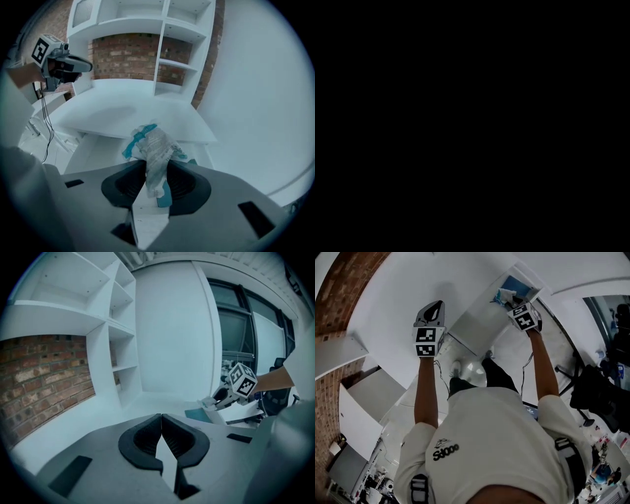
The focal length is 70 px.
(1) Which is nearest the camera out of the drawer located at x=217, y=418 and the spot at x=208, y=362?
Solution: The drawer located at x=217, y=418
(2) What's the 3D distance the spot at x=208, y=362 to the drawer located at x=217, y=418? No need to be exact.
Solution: ~608 mm
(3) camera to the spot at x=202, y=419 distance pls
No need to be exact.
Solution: ~422 mm
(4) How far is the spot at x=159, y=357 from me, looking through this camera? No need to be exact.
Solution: ~827 mm
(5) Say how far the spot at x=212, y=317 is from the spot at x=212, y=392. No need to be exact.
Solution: ~895 mm
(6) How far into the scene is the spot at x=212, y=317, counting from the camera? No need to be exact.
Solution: ~593 mm
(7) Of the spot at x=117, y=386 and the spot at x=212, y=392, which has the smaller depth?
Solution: The spot at x=117, y=386
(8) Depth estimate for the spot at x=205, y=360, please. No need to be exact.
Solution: ~739 mm
